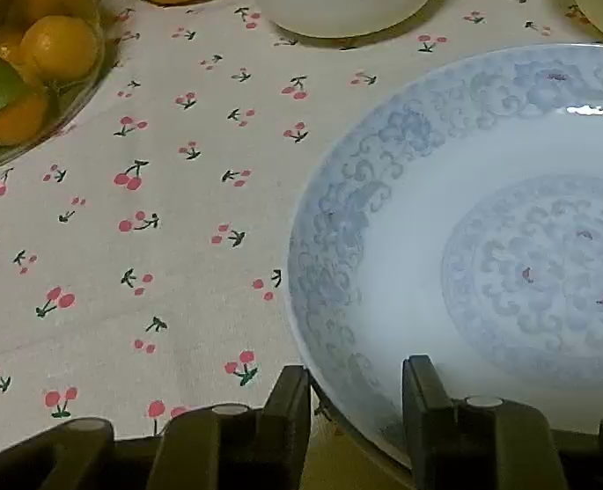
[INFO] large blue-patterned plate position in the image: <581, 265>
